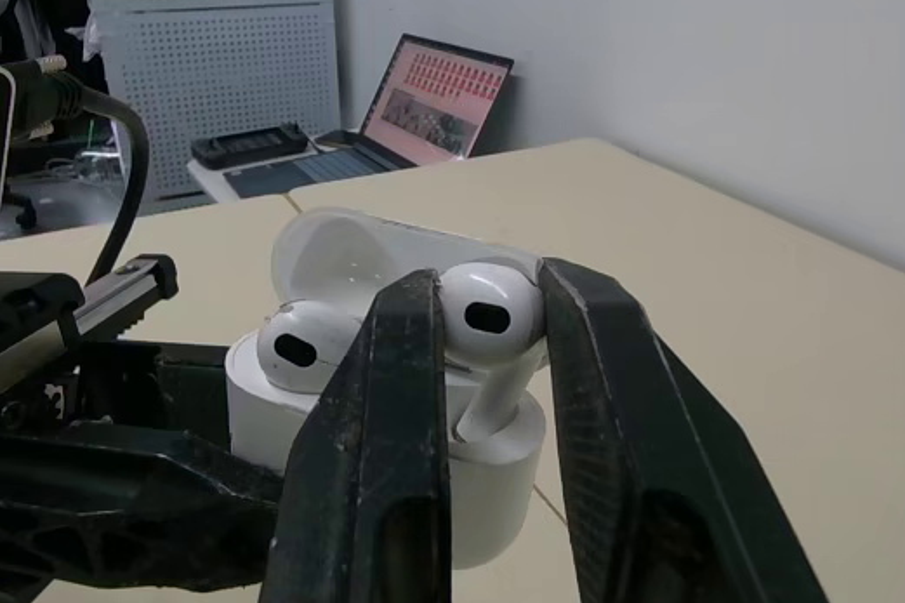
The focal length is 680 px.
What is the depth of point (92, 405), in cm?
14.6
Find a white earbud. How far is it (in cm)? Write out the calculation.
Pixel: (304, 339)
Edge pixels: (276, 384), (326, 305)
Span in pixels = √((326 - 276)² + (384 - 305)²) = 93 px
Actual span ≈ 1.5 cm
Distance from the camera = focal length · actual span / span in pixels = 680 · 1.5 / 93 = 11.0 cm
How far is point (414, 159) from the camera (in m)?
1.10
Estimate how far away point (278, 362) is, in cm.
10.6
